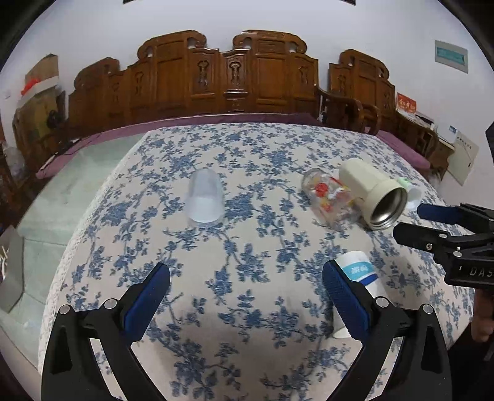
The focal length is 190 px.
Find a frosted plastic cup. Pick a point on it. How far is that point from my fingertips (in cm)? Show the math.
Where the fingertips would meet: pixel (246, 258), depth ≈ 13.1 cm
Frosted plastic cup: pixel (204, 204), depth ≈ 26.4 cm
Forward = object depth - fingertip depth = 26.4 - 13.1 = 13.3 cm
Right of the fingertips ≈ -5.9 cm
Down from the fingertips ≈ -4.2 cm
Straight-line distance = √(forward² + right² + down²) = √(13.3² + (-5.9)² + (-4.2)²) = 15.1 cm
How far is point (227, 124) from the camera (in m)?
0.64
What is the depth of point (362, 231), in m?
0.28
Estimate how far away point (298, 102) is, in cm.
115.9
